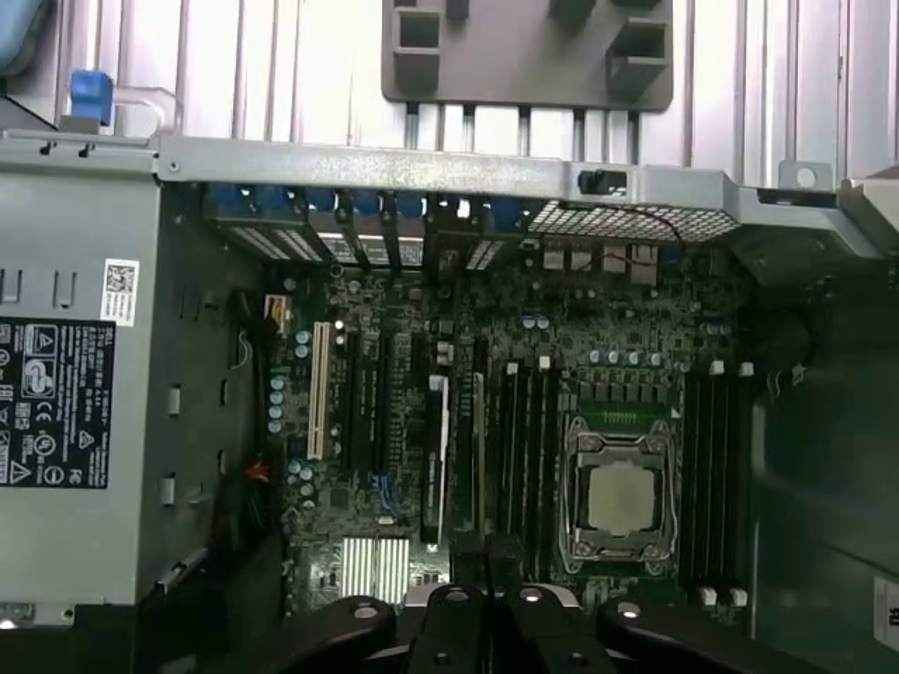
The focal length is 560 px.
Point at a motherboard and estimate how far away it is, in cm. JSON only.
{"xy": [510, 400], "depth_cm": 36.4}
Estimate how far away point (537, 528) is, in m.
0.362
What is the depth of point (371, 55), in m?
0.389
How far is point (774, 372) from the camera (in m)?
0.355
